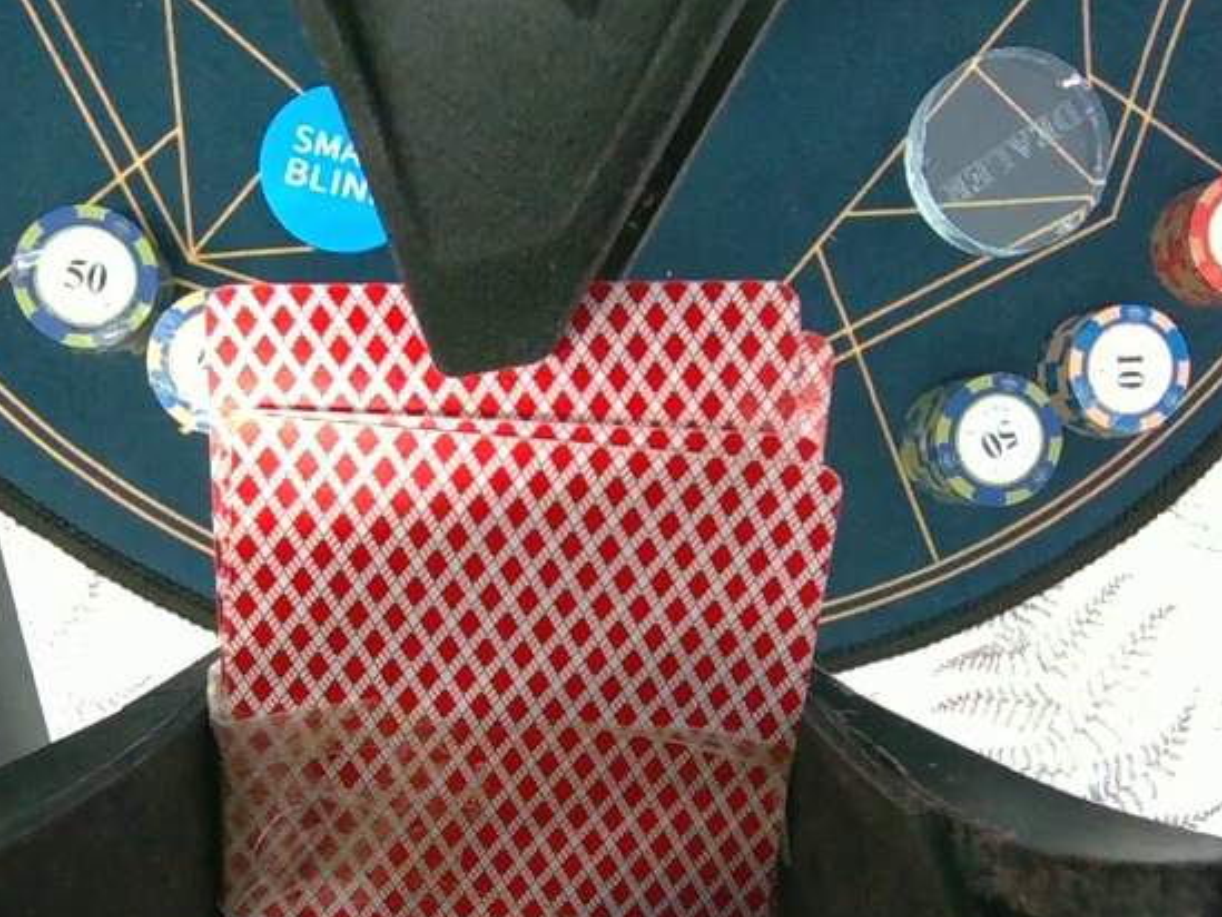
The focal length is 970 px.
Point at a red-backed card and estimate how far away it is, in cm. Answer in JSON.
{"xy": [684, 352], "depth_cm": 10.2}
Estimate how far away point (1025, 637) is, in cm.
32.3
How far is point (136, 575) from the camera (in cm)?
29.7
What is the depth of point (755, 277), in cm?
30.4
